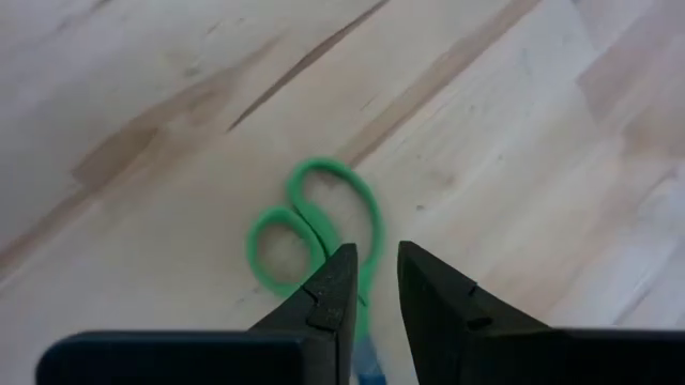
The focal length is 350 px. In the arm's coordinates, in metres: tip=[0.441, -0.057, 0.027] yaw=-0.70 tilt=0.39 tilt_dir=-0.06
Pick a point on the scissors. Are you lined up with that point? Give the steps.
Scissors: pixel (305, 218)
Spot straight below the gripper: (339, 230)
Error right in the picture ~ -0.014 m
Error up in the picture ~ 0.006 m
Picture right, in the arm's axes = (cos(yaw), sin(yaw)) = (cos(-0.70), sin(-0.70)) = (0.765, -0.644)
Picture up, in the arm's axes = (-sin(yaw), cos(yaw)) = (0.644, 0.765)
Move = error right * picture right + error up * picture up = -0.014 * (0.765, -0.644) + 0.006 * (0.644, 0.765) = (-0.007, 0.014) m
Goal = tip + move = (0.441, -0.057) + (-0.007, 0.014) = (0.434, -0.043) m
Length of the move = sqrt((-0.007)**2 + 0.014**2) = 0.016 m
Lined up (within 0.02 m)? 0.016 < 0.02, so yes
